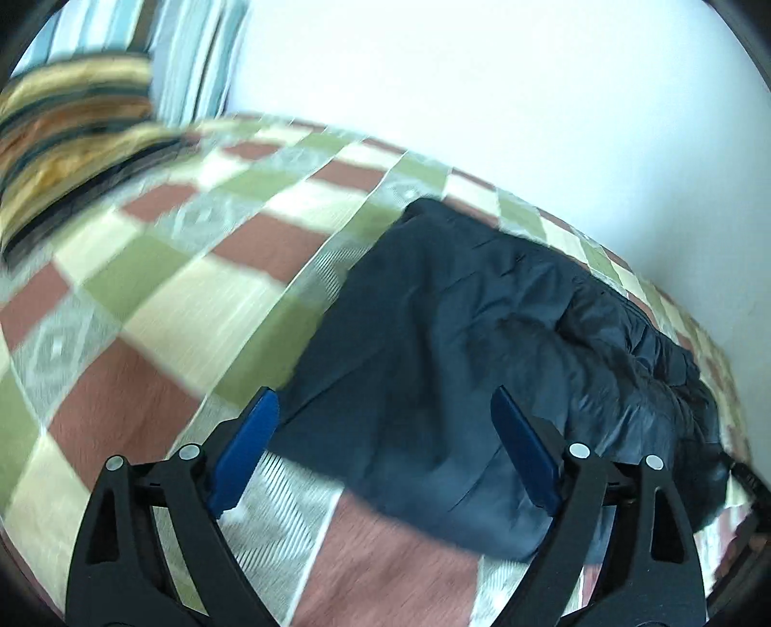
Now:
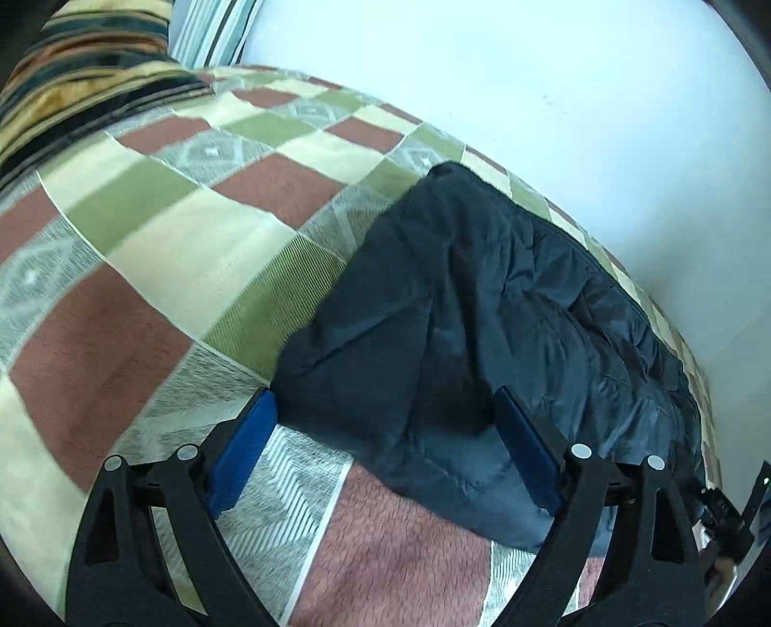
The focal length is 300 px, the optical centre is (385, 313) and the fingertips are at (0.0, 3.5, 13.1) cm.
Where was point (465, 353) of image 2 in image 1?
[421, 397]
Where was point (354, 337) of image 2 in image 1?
[324, 389]
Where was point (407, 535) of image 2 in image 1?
[395, 551]
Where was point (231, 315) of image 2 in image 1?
[232, 375]
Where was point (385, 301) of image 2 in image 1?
[354, 352]
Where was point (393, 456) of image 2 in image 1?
[366, 484]
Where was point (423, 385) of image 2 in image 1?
[383, 429]
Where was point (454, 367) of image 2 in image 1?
[410, 413]
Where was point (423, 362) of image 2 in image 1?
[381, 412]
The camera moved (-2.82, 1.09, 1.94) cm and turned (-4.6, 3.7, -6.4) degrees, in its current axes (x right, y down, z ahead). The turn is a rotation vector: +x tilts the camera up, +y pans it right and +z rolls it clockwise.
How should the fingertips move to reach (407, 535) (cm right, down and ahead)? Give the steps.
Match in image 1: (395, 551)
Lens distortion: too large to triangulate
Estimated depth ≈ 11.7 cm
Right of the camera ≈ 1.1 cm
Down from the camera ≈ 10.9 cm
From the fingertips = (right, down, depth) - fingertips = (1.1, 10.9, 11.7) - (0.0, 3.5, 13.1) = (1.1, 7.4, -1.4) cm
Between the fingers? no
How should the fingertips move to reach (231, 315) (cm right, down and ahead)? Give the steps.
Match in image 1: (232, 375)
Lens distortion: too large to triangulate
Estimated depth ≈ 15.4 cm
Right of the camera ≈ -8.7 cm
Down from the camera ≈ 0.1 cm
From the fingertips = (right, down, depth) - fingertips = (-8.7, 0.1, 15.4) - (0.0, 3.5, 13.1) = (-8.7, -3.4, 2.3) cm
Between the fingers? no
